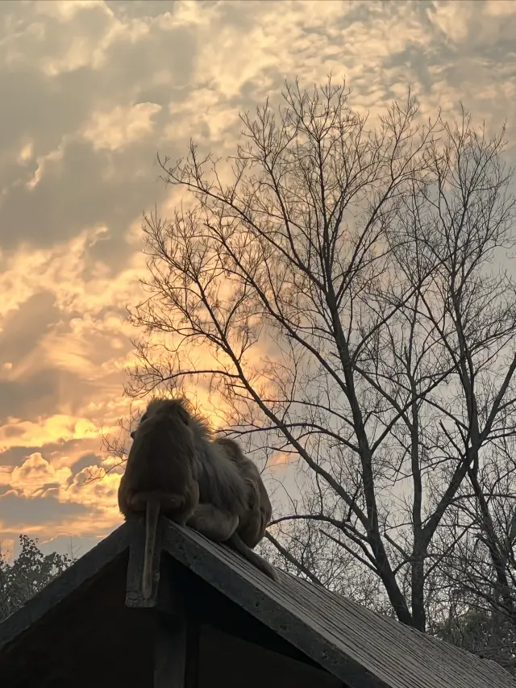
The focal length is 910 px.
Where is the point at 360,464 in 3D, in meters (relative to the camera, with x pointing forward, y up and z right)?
(20.61, -2.72, 2.33)

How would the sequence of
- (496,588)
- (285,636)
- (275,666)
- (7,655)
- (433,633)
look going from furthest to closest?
(433,633)
(496,588)
(275,666)
(7,655)
(285,636)

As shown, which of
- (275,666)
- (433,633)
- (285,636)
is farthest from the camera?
(433,633)

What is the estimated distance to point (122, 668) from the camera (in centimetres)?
566

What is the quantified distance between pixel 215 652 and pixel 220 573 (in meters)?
1.86

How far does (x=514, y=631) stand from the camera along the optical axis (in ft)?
51.2

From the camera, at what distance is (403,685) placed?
4.48 meters

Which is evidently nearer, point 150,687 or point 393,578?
point 150,687

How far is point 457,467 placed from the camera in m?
19.6

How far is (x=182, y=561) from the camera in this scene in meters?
4.21

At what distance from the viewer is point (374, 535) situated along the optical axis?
19.9 m

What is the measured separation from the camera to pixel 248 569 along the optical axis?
16.4 ft

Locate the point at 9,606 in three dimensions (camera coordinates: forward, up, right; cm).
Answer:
(3419, -989, -936)

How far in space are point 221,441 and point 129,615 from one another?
4.72 ft

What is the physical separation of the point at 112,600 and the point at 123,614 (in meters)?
0.27

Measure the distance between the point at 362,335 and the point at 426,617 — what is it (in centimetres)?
635

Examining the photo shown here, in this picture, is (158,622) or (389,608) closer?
(158,622)

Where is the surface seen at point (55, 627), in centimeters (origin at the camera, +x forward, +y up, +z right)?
(490, -153, -109)

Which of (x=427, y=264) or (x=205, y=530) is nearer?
(x=205, y=530)

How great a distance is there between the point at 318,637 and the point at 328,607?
7.56 ft

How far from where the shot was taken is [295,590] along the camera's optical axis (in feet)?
19.6

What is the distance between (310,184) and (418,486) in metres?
7.35

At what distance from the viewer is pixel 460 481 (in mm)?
19453
